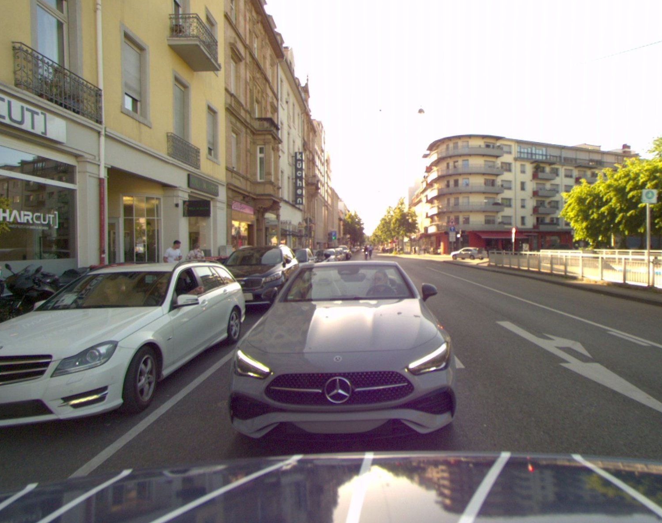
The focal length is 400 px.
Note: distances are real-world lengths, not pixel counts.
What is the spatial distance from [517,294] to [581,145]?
76.2 meters

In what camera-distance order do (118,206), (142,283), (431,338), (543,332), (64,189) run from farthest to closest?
1. (118,206)
2. (64,189)
3. (543,332)
4. (142,283)
5. (431,338)

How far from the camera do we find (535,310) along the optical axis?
31.9 ft

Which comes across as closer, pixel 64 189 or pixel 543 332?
pixel 543 332

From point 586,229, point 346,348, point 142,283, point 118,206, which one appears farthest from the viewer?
point 586,229

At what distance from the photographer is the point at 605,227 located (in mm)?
28858

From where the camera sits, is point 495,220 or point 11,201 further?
point 495,220

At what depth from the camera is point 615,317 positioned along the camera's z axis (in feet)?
28.7

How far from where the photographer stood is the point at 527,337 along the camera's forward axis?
22.6 feet

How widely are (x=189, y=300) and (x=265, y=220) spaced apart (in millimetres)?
20978

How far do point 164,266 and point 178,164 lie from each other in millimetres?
4008

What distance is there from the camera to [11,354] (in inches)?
153

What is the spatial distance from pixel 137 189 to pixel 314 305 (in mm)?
11087

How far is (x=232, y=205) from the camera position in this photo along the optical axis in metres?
20.2

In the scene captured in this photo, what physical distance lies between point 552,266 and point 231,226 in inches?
607

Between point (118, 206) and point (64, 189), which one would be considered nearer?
point (64, 189)

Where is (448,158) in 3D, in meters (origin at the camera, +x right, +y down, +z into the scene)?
(18.51, -15.89, 60.74)

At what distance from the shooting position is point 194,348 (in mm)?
5435

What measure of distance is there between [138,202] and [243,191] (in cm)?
599

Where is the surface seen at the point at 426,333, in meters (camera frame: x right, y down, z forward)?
(0.90, 0.67, 3.70)

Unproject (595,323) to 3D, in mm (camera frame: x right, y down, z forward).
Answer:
(5587, 1313, 7996)

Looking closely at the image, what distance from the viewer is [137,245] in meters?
16.5

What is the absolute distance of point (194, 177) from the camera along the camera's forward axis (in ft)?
53.1
